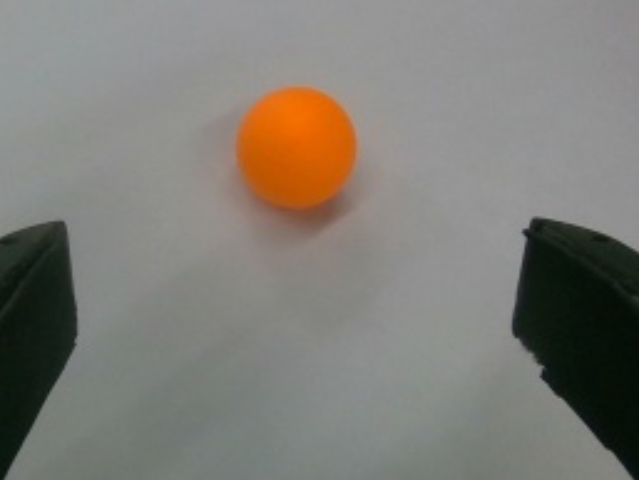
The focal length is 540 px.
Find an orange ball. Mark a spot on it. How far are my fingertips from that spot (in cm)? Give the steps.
Where the fingertips would meet: at (287, 249), depth ≈ 11.4 cm
Orange ball: at (297, 143), depth ≈ 16.6 cm
Ahead = object depth - fingertip depth = 16.6 - 11.4 = 5.2 cm
Right of the fingertips ≈ 0.8 cm
Down from the fingertips ≈ -2.9 cm
Straight-line distance = sqrt(ahead^2 + right^2 + down^2) = sqrt(5.2^2 + 0.8^2 + (-2.9)^2) = 6.0 cm
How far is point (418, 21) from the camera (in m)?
0.250
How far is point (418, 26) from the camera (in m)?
0.248
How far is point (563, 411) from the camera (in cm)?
16.5
